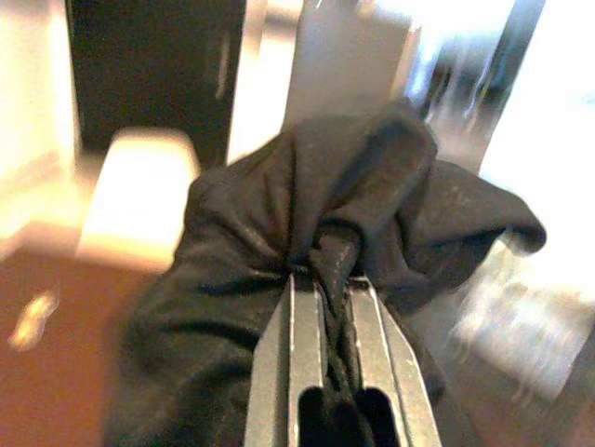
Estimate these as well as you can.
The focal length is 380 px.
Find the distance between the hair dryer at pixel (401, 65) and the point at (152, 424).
no hair dryer in this image
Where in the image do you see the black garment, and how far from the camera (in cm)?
(307, 214), 10.4 centimeters
